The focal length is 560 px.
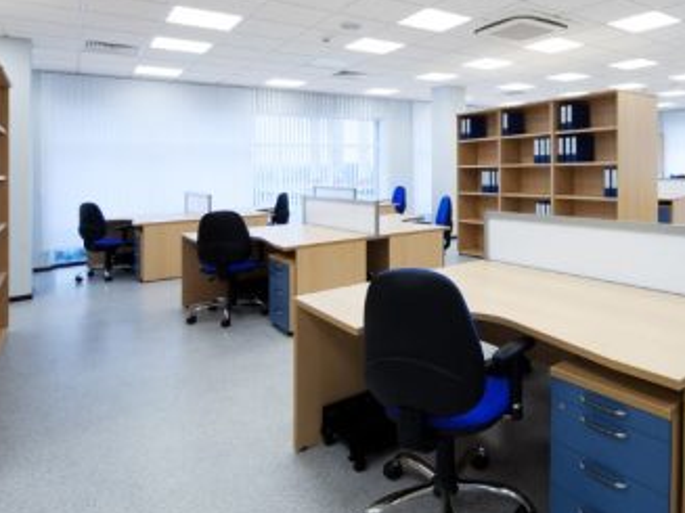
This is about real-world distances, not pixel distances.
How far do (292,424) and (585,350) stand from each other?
1.74 meters

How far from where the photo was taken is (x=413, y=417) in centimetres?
177

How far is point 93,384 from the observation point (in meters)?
3.81

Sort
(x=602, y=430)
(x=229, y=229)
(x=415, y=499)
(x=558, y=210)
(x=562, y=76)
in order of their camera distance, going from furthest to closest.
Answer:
(x=562, y=76) → (x=558, y=210) → (x=229, y=229) → (x=415, y=499) → (x=602, y=430)

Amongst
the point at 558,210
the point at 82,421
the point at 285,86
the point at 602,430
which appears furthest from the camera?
the point at 285,86

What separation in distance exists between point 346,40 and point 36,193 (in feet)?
16.4

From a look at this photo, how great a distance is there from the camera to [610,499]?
5.19 feet

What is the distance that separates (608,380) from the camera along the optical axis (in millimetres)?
1595

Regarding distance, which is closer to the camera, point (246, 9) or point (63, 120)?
point (246, 9)

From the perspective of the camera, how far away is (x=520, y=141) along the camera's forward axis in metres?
6.51

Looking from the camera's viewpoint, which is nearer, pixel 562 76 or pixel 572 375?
pixel 572 375

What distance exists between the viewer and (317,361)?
2697 mm

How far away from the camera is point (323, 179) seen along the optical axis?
11.2 m

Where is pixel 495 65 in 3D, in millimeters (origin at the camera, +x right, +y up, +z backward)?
(2205, 2740, -7752)

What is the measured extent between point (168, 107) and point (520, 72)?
5554mm

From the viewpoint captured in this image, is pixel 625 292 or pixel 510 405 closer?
pixel 510 405

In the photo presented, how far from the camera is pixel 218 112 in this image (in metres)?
10.0

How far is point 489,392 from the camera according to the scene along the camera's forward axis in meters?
1.92

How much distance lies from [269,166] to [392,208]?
151 inches

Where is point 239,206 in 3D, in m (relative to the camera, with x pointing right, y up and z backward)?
(-1.65, 0.88, -10.37)

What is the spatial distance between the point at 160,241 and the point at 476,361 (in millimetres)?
6239

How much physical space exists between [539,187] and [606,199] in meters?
1.07

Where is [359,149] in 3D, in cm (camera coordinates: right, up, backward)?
(42, 215, -1148)
